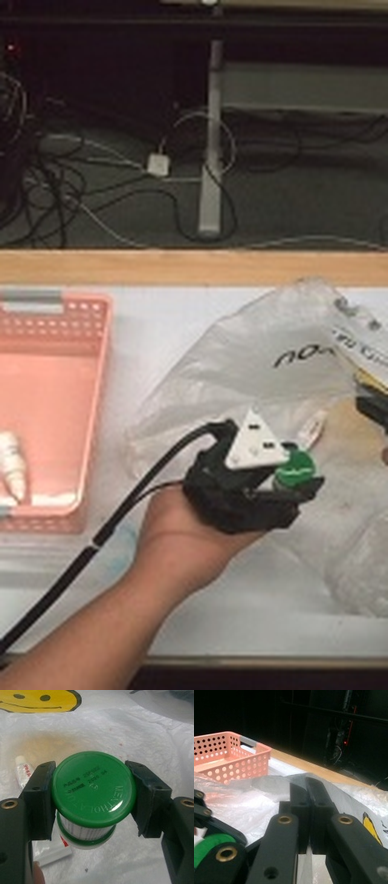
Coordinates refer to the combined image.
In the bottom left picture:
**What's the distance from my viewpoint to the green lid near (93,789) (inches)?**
3.0

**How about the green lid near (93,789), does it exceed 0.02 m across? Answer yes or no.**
Yes.

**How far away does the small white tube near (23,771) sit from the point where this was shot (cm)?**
20.2

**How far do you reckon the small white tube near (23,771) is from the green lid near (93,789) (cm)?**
14.7

